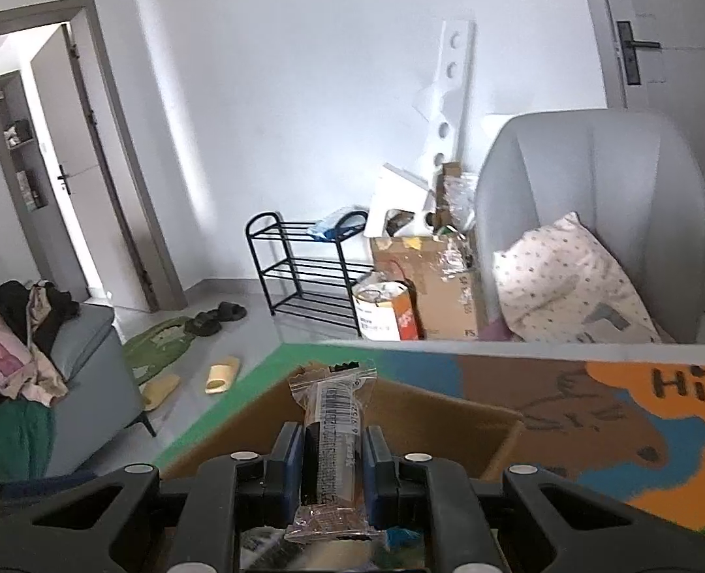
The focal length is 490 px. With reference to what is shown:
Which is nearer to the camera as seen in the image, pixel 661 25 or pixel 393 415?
pixel 393 415

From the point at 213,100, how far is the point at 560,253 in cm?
210.7

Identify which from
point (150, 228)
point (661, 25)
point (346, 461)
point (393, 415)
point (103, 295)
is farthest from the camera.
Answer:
point (103, 295)

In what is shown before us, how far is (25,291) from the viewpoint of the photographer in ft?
5.049

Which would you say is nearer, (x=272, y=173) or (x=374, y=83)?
(x=374, y=83)

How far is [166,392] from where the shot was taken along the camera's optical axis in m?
1.979

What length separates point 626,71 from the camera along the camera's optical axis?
1.413 m

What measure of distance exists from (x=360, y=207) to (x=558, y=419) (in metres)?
1.800

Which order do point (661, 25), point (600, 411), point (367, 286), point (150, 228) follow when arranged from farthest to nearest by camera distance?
point (150, 228), point (367, 286), point (661, 25), point (600, 411)

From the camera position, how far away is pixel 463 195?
1.727m

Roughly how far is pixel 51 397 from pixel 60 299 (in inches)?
16.59

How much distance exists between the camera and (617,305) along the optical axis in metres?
0.805

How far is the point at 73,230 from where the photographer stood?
3.353 meters

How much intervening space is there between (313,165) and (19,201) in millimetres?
1498

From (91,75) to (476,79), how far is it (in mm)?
2163

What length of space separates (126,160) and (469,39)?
197.3cm

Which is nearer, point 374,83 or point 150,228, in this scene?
point 374,83

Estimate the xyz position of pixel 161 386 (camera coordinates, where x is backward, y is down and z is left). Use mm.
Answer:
(-2037, 442, 856)

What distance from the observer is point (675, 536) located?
0.182 feet

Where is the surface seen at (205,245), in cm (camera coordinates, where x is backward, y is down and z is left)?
(-287.9, -26.0, 89.4)

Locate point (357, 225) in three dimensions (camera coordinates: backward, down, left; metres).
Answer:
(-1.962, -0.247, -0.020)

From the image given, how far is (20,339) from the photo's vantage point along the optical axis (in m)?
1.419

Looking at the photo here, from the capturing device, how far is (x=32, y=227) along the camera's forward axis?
2.076 m
